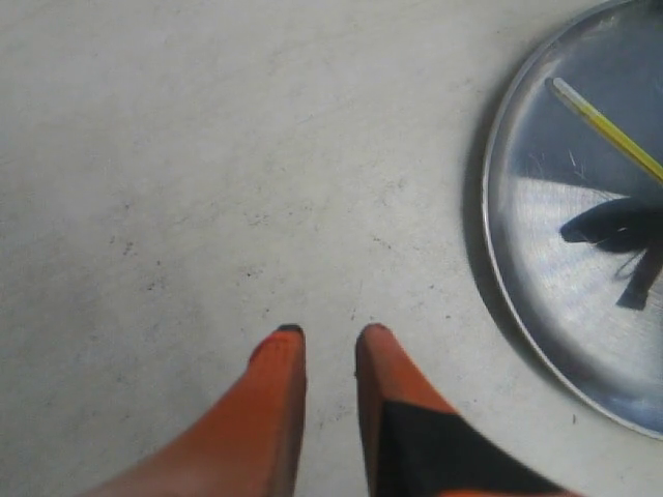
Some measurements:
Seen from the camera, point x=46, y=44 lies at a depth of 286 millimetres.
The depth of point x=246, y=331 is 277 millimetres.
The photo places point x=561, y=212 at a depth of 288 millimetres.
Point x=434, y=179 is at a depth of 292 millimetres.
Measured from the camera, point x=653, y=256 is 284 millimetres away.
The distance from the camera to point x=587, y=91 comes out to 303 millimetres.
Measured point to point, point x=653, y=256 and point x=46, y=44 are 356 millimetres apart.
